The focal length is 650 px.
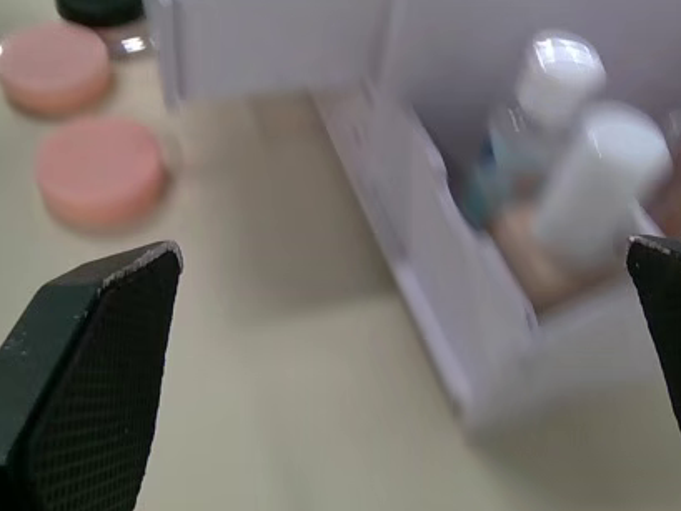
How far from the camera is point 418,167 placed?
242 mm

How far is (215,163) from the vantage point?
0.308 m

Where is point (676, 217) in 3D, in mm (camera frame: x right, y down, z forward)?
(136, -15, 261)

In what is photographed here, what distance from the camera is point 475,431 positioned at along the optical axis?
246 millimetres

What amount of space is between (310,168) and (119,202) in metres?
0.089

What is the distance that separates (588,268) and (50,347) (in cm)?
16.8

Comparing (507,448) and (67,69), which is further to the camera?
(67,69)

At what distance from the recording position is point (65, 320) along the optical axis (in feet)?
0.228

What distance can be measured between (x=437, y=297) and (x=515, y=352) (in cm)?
5.0

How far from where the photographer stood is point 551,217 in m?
0.197

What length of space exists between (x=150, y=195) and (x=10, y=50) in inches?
4.53

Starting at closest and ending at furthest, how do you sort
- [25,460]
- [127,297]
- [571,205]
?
1. [25,460]
2. [127,297]
3. [571,205]

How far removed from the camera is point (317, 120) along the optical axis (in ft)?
1.086

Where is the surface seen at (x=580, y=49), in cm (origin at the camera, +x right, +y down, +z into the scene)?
(7.6, -6.5, 20.2)

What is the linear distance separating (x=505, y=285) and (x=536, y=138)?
50 mm

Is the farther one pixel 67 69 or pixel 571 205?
pixel 67 69

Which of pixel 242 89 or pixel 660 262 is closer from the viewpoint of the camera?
pixel 660 262

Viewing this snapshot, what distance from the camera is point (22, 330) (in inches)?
2.72

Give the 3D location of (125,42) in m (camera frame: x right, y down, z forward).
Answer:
(-0.116, -0.115, 0.347)

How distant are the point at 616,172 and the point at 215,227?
0.171 meters

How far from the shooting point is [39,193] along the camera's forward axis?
285mm

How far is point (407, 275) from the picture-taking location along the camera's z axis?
26.7cm

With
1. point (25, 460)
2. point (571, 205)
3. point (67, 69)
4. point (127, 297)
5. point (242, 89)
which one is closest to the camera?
point (25, 460)
